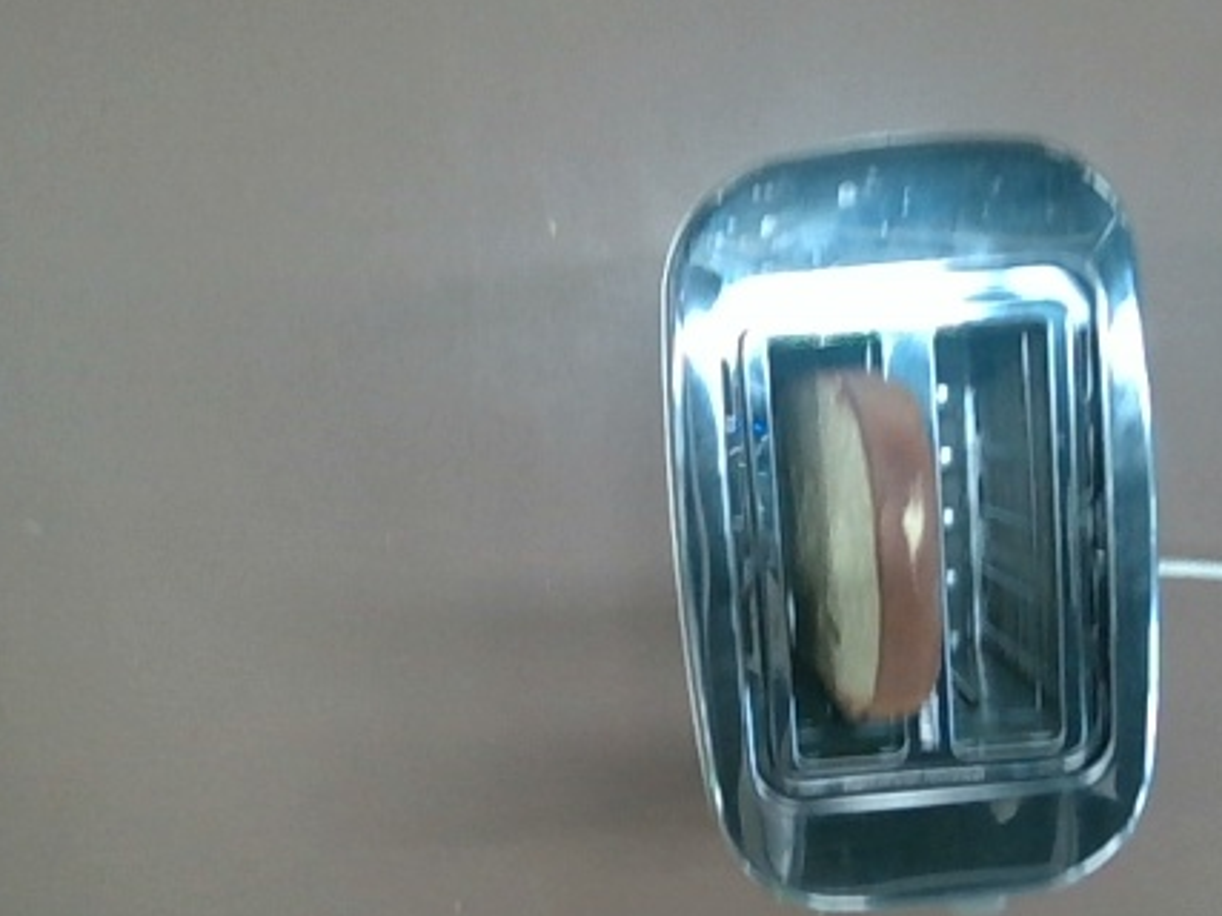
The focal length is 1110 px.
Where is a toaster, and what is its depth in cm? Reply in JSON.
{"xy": [902, 218], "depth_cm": 34.3}
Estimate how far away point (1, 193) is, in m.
0.520
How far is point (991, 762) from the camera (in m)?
0.370
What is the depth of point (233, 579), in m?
0.544
